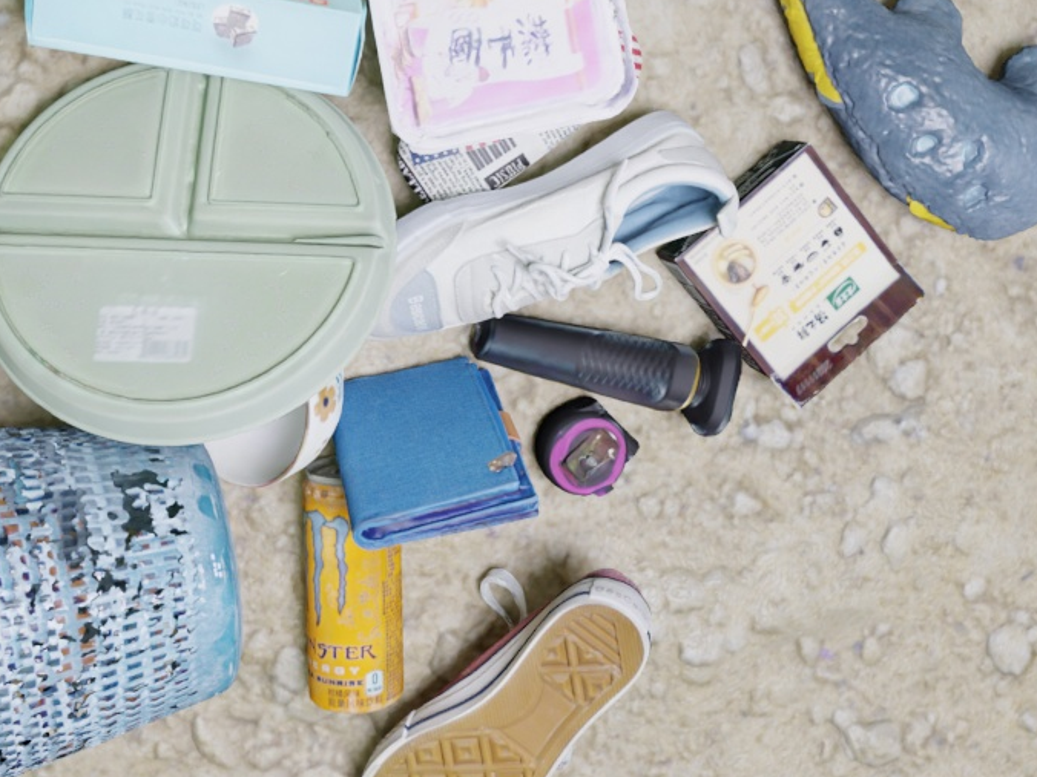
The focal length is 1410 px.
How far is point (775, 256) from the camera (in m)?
0.860
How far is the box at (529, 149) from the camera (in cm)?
84.4
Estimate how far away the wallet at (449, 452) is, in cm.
81.1
